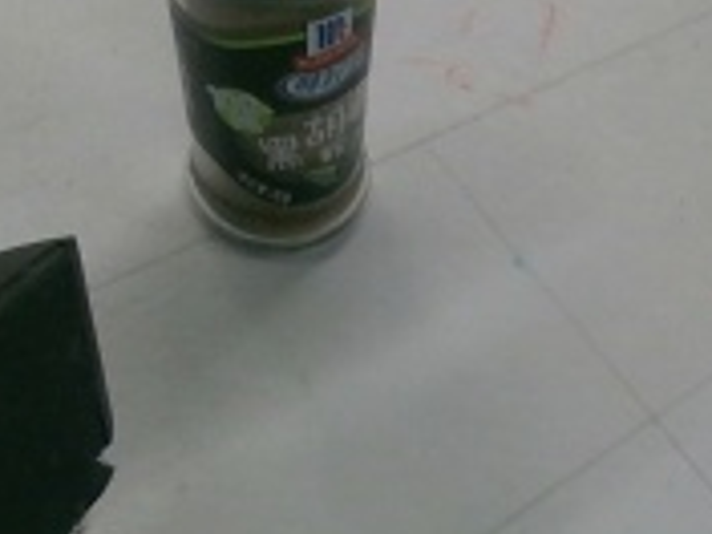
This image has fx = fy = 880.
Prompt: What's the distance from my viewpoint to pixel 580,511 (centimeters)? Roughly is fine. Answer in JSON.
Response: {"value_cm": 17}

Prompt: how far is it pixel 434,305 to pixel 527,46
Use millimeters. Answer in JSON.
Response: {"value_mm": 91}

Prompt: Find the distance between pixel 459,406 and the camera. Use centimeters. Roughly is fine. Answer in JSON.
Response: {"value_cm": 19}

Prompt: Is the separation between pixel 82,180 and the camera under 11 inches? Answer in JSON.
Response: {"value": true}

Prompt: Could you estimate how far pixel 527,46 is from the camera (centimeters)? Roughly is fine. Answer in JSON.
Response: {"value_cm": 25}

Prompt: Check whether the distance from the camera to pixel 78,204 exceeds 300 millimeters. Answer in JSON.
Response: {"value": false}

